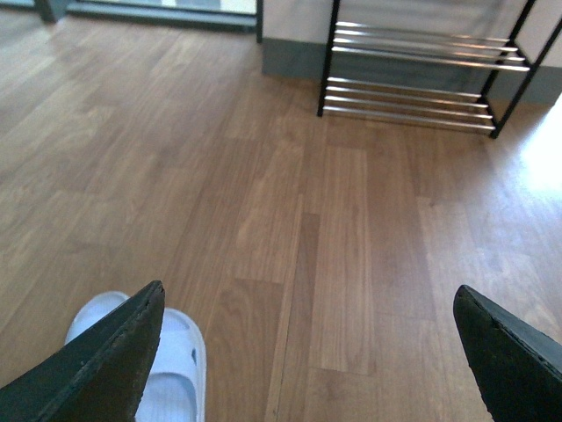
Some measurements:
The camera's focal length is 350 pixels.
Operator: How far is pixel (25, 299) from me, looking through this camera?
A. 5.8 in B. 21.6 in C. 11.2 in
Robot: B.
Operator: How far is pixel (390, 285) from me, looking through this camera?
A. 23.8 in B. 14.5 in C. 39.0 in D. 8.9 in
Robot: A.
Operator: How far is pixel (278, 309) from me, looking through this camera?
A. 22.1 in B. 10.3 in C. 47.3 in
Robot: A.
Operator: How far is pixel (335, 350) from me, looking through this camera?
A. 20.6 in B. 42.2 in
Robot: A.
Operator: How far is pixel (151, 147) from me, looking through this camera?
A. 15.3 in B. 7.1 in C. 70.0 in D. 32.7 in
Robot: D.
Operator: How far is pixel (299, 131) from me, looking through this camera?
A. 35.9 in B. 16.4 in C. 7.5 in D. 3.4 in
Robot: A.
